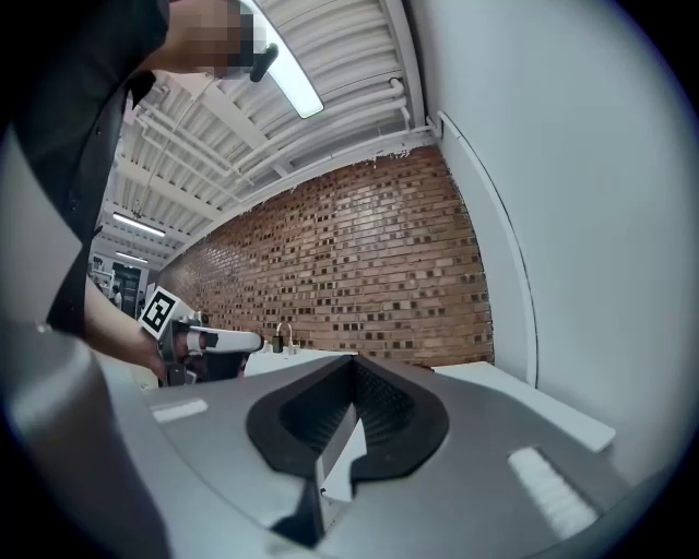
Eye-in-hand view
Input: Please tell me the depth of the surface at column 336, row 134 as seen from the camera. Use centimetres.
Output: The camera is 150.6 centimetres from the surface at column 336, row 134.
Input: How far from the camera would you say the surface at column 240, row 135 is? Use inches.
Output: 45.7 inches or so.
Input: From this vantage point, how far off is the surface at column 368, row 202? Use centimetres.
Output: About 126.0 centimetres from the camera.
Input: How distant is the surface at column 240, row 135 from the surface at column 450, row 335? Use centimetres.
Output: About 244.7 centimetres apart.
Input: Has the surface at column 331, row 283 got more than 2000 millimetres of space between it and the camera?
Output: nope
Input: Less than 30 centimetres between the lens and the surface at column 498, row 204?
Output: nope
